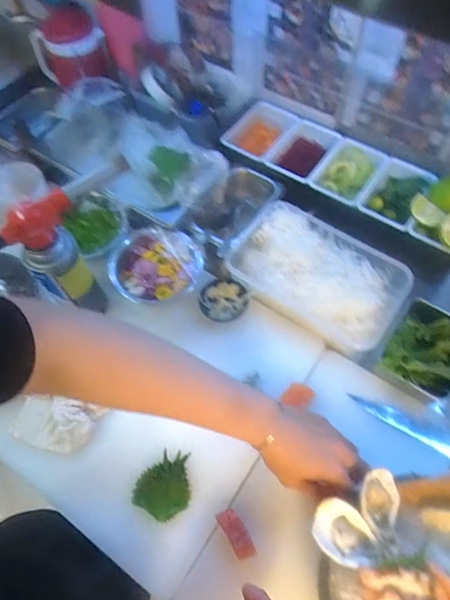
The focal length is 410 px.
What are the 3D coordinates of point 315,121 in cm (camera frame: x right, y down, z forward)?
(17.1, -33.5, 77.2)

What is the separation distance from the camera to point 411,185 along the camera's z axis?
73.2 cm

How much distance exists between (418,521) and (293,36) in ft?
2.44

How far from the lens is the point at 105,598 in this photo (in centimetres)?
44.4

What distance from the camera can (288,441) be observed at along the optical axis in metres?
0.47

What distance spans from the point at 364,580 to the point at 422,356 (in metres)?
0.28

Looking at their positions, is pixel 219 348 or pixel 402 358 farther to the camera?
pixel 219 348

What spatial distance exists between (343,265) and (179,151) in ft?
1.08

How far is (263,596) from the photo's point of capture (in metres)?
0.39

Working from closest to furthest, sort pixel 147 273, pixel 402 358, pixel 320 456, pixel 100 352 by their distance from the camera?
pixel 100 352
pixel 320 456
pixel 402 358
pixel 147 273

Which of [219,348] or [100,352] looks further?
[219,348]

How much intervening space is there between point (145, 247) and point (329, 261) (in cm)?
28.4

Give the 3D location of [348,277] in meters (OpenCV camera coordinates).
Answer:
(0.184, -0.034, 0.614)

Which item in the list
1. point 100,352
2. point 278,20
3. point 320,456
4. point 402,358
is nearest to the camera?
point 100,352

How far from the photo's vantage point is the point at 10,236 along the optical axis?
0.45 metres

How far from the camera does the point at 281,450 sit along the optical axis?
0.46 m

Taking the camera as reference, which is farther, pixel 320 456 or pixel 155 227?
pixel 155 227

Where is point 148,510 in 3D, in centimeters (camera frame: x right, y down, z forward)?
(-9.5, 26.2, 51.2)

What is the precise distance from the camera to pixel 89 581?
0.44 m

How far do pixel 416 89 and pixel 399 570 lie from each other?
643 millimetres

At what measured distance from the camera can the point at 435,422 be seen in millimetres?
578

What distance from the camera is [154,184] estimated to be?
0.70m

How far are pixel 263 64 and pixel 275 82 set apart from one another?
3.9 centimetres
